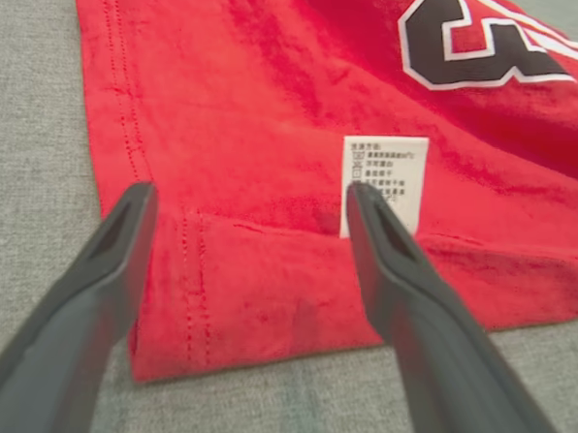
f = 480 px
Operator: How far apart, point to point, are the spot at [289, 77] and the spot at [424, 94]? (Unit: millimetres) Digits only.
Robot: 59
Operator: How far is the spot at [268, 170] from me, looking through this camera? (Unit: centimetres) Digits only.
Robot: 17
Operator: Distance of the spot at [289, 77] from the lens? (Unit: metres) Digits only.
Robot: 0.19
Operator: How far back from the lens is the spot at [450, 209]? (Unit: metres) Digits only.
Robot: 0.18
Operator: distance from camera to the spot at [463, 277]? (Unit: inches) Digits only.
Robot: 6
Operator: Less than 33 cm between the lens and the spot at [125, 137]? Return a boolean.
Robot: True
